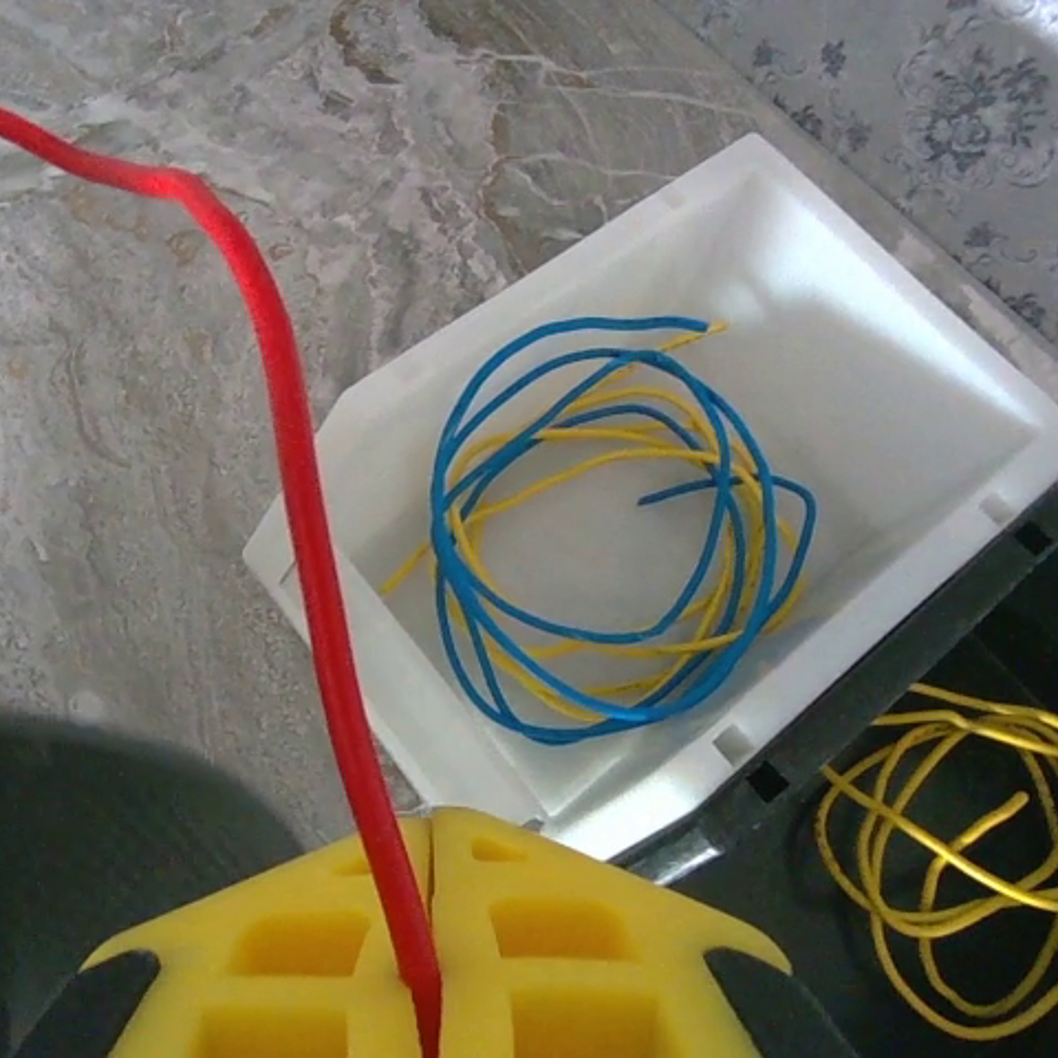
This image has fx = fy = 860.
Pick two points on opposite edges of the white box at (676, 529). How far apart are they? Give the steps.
Real span: about 12.0 cm
Endpoints: (476, 311), (823, 690)
Span in pixels = sqrt((823 - 476)^2 + (690 - 311)^2) = 514 px
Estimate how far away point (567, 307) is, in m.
0.223
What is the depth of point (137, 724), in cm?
25.7
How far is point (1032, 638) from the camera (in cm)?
24.7
